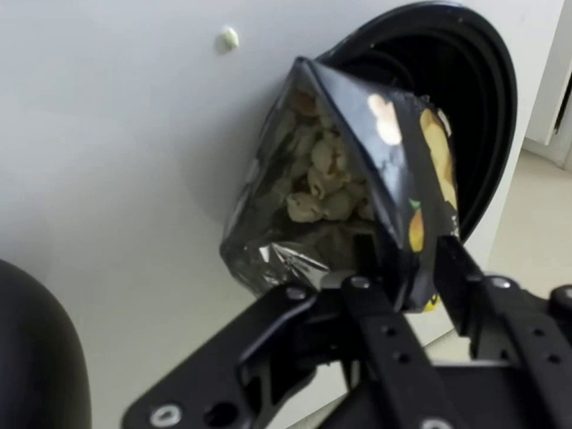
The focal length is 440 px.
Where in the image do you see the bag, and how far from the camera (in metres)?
(406,155), 0.152 metres

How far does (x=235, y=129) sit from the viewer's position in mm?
226

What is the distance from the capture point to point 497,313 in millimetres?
104

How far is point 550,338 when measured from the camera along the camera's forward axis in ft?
0.294

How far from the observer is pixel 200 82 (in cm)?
20.6

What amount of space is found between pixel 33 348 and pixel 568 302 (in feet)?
0.497

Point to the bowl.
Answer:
[491, 119]

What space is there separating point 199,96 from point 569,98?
2.675 ft

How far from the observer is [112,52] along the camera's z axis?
0.602 ft

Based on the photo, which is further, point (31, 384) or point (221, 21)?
point (221, 21)

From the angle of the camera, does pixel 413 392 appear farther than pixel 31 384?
No

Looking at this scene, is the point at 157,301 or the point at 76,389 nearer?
the point at 76,389

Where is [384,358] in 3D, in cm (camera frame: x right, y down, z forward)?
(2.0, 2.9, 8.6)

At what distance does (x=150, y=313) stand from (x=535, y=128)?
84.5 centimetres

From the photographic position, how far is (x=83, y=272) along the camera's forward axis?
0.739 ft

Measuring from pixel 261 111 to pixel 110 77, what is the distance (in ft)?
0.236

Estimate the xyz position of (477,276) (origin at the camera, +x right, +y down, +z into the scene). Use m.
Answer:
(0.058, 0.019, 0.128)

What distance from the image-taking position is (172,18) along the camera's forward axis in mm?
187

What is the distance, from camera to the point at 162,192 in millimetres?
224
